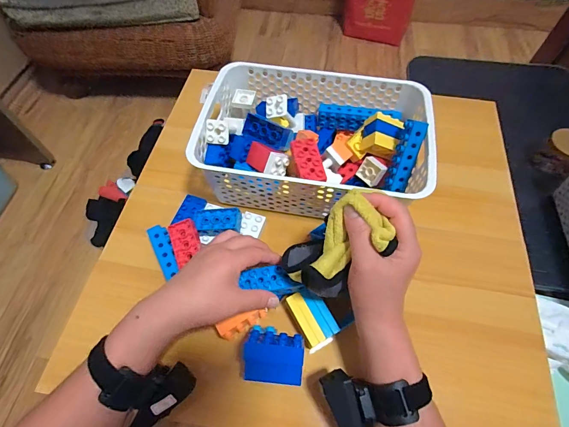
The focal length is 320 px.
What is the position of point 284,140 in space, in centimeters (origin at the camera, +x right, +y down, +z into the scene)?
(0.0, -10.3, 46.1)

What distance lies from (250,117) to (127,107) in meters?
1.070

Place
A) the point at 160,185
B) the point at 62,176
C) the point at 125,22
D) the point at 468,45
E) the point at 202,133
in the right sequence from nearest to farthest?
1. the point at 202,133
2. the point at 160,185
3. the point at 125,22
4. the point at 62,176
5. the point at 468,45

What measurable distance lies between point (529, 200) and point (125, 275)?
83.6cm

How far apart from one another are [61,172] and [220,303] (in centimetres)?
112.8

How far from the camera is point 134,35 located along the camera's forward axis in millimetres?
1060

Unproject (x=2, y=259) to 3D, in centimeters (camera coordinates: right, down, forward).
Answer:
(-85.5, 13.9, 98.1)

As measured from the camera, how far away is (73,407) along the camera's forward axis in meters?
0.304

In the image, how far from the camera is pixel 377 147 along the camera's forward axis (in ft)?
1.572

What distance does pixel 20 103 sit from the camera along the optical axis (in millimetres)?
1296

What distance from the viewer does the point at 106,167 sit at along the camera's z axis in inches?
46.05

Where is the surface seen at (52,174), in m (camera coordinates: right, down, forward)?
(-0.822, -0.139, 1.149)

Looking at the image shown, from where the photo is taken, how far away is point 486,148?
579mm

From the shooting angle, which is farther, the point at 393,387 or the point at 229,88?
the point at 229,88

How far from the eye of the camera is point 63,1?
0.927 m

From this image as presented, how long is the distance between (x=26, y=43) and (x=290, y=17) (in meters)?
1.126

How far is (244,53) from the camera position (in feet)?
4.907

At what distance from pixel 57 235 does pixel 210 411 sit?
0.897 metres

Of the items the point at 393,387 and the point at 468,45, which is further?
the point at 468,45

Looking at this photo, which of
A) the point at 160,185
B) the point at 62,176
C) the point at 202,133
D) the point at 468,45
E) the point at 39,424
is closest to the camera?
the point at 39,424

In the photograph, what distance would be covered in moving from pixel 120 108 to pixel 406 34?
4.445ft

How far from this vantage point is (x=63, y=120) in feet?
4.028
